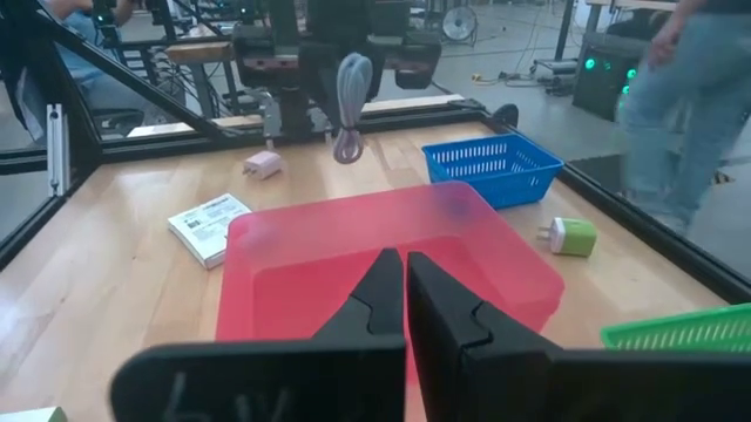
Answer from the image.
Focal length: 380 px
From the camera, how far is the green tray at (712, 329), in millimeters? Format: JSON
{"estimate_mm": 277}

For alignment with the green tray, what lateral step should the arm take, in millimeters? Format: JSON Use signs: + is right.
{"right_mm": 236}

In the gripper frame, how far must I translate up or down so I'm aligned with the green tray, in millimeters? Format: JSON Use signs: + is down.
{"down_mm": 125}

